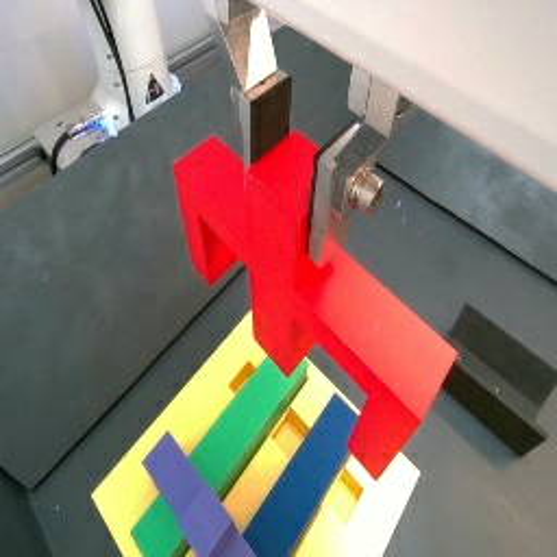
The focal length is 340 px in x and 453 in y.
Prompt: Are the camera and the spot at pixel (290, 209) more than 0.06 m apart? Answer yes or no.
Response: Yes.

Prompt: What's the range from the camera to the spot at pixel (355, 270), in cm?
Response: 16.7

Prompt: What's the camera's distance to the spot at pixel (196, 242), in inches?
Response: 9.0

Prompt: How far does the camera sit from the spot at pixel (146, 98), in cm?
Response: 55.8

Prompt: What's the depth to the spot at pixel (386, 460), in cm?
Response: 16.7

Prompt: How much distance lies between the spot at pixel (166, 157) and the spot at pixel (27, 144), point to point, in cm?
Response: 41.5

